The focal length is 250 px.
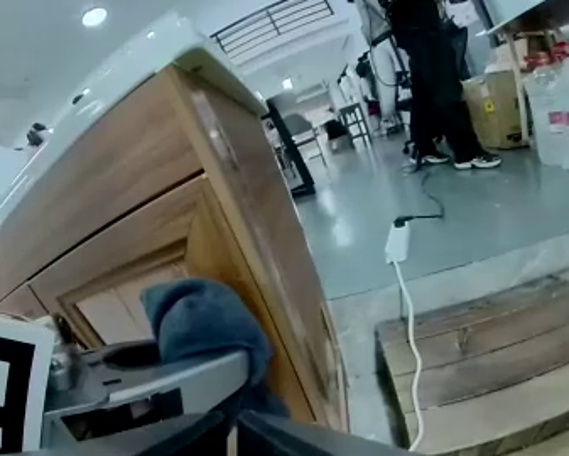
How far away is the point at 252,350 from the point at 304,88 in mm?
5967

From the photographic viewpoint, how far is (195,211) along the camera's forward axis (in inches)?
6.84

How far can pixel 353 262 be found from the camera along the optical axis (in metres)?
0.779

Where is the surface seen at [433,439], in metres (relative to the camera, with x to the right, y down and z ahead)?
(0.266, 0.324, 0.312)

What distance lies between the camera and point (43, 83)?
358.1 centimetres

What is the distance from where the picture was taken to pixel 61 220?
0.601 feet

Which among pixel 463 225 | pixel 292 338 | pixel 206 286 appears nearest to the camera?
pixel 206 286

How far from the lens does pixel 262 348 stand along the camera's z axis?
6.39 inches

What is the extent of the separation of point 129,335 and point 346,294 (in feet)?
1.711

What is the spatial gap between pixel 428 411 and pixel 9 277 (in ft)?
2.284

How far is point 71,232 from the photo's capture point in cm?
18.6

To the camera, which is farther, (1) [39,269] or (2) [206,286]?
(1) [39,269]

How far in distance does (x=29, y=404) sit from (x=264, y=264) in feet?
0.522

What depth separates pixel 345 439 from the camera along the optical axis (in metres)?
0.065

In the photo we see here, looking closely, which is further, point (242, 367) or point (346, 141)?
point (346, 141)

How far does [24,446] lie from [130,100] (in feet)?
0.665

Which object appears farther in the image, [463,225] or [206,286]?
[463,225]

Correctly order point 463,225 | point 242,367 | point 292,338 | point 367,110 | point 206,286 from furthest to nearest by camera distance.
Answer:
1. point 367,110
2. point 463,225
3. point 292,338
4. point 206,286
5. point 242,367

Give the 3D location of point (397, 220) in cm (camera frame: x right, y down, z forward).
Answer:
(37.5, -3.4, 85.5)

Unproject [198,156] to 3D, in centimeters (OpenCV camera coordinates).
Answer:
(-5.4, -4.9, 16.3)

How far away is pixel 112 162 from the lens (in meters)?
0.167

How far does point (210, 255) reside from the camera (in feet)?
0.602

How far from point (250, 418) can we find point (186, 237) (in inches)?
5.30
